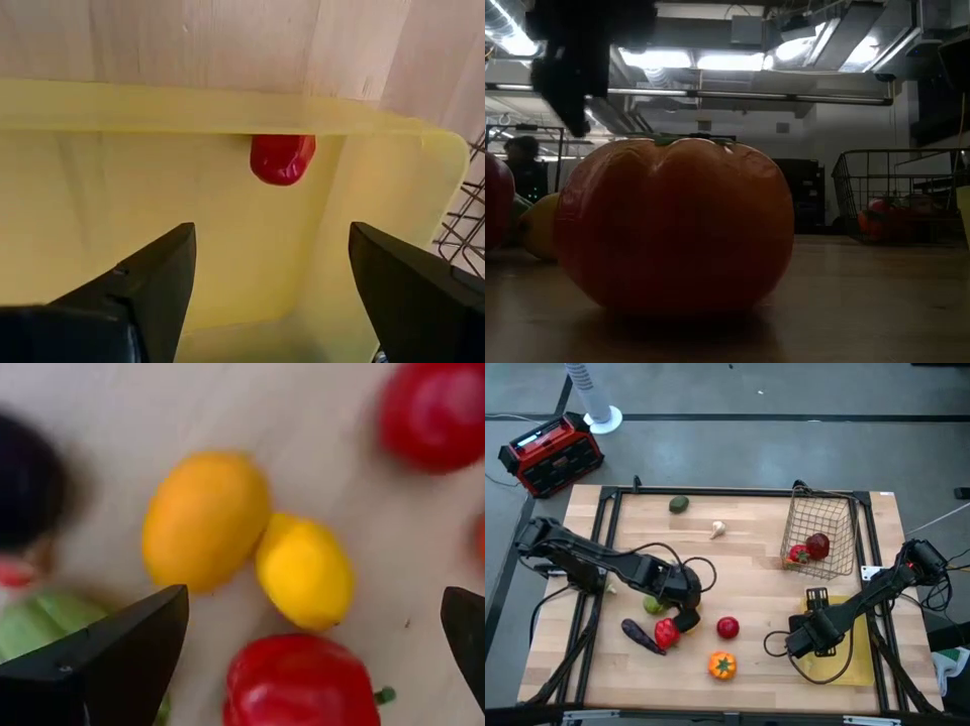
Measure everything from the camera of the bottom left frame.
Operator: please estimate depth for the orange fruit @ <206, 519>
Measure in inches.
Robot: Around 6.2 inches.
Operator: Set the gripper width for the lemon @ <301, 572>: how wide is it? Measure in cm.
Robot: Around 5.7 centimetres.
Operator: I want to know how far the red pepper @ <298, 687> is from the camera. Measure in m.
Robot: Around 0.173 metres.
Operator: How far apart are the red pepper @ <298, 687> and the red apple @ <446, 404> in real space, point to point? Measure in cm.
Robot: Around 15.2 centimetres.
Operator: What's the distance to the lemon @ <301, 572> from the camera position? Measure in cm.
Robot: Around 18.0 centimetres.
